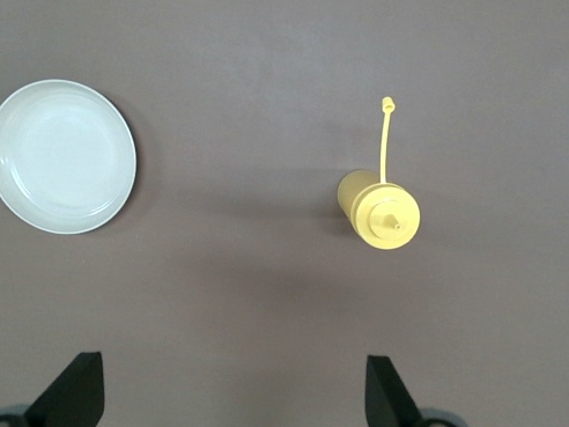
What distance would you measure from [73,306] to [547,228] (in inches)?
25.77

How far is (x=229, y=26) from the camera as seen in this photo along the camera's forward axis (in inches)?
21.74

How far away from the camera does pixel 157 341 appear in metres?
0.633

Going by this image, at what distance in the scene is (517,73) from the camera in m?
0.560

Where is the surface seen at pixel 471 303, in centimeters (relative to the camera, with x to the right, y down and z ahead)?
(25.3, 12.2, 61.8)

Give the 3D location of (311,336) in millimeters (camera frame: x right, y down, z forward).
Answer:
(37, 170, 629)

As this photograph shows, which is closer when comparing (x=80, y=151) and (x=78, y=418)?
(x=78, y=418)

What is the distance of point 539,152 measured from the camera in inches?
22.77

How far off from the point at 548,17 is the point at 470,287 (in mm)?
352

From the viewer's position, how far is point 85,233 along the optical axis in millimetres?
604

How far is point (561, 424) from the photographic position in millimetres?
650

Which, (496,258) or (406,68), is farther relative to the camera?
(496,258)

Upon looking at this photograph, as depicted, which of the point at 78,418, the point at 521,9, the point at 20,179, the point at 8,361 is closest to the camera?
the point at 78,418

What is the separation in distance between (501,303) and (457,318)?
62 millimetres

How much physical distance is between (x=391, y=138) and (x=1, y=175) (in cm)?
51.2

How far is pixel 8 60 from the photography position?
1.841ft

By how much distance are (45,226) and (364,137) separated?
436mm

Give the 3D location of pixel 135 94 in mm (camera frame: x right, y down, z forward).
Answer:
(-193, -154, 568)

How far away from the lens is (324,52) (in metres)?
0.557

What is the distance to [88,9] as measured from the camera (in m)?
0.549

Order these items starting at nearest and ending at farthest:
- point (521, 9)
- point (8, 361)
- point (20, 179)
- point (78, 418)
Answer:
point (78, 418) < point (521, 9) < point (20, 179) < point (8, 361)

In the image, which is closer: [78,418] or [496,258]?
[78,418]

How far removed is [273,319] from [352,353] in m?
0.120
